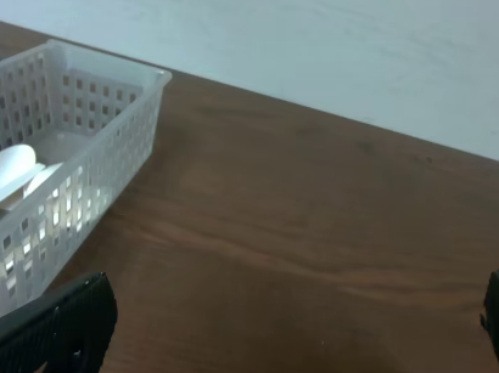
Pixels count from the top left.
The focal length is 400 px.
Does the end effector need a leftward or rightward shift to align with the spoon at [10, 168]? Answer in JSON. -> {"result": "left"}
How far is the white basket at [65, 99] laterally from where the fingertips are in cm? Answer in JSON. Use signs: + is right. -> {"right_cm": -22.3}
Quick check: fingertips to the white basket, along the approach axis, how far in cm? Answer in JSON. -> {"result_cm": 29.8}
